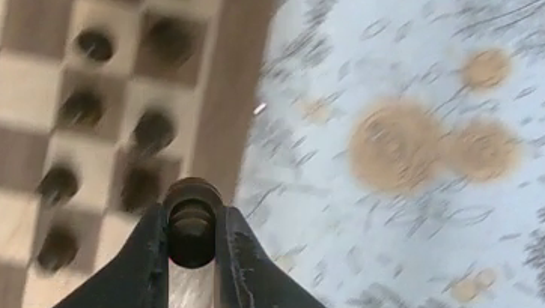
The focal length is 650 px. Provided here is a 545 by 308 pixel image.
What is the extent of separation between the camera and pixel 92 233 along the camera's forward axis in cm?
28.6

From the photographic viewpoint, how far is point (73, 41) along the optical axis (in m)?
0.275

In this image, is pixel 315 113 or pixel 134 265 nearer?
pixel 134 265

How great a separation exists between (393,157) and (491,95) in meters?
0.054

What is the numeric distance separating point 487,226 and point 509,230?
0.011 metres

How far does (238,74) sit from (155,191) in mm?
63

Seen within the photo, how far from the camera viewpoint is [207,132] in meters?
0.285

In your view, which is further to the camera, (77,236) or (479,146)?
(479,146)

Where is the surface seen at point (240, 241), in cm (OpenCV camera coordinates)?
(-0.6, 1.6, 11.7)

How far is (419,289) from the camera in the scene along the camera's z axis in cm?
32.7

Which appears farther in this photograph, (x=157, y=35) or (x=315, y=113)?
(x=315, y=113)

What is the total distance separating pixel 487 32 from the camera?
1.033 ft

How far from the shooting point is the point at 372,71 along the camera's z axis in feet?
1.026

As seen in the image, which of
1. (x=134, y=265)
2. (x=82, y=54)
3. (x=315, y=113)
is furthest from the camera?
(x=315, y=113)

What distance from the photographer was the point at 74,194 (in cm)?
28.2

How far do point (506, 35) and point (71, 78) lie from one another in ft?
0.660

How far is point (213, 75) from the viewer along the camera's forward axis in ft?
0.926

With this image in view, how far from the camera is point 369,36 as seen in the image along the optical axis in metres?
0.311

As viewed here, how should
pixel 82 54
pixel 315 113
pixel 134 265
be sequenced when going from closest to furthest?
pixel 134 265
pixel 82 54
pixel 315 113

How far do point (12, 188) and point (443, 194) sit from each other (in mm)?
201

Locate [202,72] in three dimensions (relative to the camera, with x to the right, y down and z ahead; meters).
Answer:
(-0.031, -0.035, 0.282)

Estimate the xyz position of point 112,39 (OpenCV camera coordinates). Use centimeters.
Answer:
(-7.0, -4.9, 27.5)

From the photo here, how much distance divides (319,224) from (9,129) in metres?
0.151
